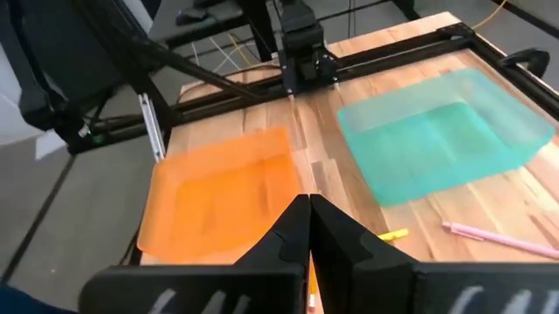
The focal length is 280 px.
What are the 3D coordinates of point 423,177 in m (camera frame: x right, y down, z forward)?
(0.216, 0.032, 0.440)

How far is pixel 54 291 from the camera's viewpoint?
1520 mm

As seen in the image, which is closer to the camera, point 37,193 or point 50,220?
point 50,220

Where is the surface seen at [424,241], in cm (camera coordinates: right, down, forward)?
(19.2, 11.6, 38.9)

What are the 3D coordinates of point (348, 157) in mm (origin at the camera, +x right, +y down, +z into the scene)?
(117, 1, 516)

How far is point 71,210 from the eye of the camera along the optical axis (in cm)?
191.9

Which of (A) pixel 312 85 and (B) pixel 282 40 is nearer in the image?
(B) pixel 282 40

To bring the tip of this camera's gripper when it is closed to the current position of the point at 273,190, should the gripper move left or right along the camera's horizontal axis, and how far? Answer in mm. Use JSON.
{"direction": "left", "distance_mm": 30}

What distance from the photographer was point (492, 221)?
384 mm

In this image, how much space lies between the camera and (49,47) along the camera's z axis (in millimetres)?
2368

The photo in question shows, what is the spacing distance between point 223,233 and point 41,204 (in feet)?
7.564

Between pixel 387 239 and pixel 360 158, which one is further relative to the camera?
pixel 360 158

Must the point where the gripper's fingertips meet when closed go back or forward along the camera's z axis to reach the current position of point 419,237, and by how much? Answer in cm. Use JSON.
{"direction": "forward", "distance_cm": 28.4}

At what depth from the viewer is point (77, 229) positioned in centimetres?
178.2

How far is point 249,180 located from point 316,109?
224 mm

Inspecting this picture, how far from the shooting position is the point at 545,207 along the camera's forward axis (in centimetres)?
38.1

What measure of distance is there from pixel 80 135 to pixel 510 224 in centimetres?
90.1

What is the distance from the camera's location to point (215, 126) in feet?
2.188

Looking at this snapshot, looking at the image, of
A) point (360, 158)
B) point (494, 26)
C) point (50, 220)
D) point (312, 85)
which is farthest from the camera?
point (494, 26)

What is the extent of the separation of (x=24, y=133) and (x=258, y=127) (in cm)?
324.0

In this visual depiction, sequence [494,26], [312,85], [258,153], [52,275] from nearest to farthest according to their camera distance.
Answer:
[258,153]
[312,85]
[52,275]
[494,26]

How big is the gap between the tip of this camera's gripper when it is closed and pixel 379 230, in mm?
341

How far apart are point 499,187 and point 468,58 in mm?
338

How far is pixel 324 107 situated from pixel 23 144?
3352 mm

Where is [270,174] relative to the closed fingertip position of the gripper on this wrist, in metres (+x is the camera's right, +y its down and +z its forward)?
(-0.038, 0.013, 0.423)

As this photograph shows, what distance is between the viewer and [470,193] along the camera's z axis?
0.419 m

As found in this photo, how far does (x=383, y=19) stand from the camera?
2.545 metres
